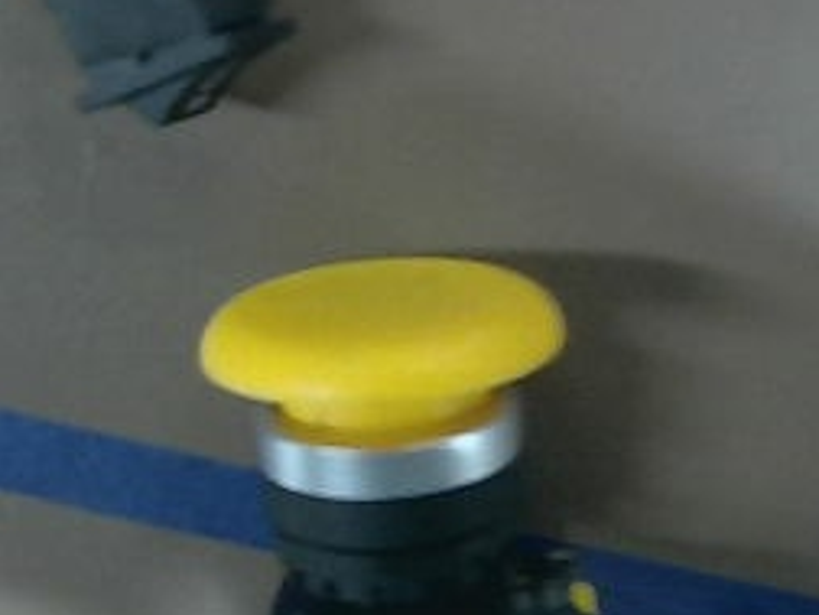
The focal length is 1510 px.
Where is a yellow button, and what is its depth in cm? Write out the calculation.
Position in the image: (375, 353)
Opposite edges: (207, 368), (563, 336)
Apparent size = sqrt((563 - 207)^2 + (368 - 336)^2) = 357 px
Actual size: about 3.8 cm
Distance = focal length * actual size / apparent size = 1510 * 3.8 / 357 = 16.1 cm
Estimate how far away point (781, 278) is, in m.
0.187
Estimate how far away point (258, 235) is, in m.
0.182
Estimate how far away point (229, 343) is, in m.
0.160
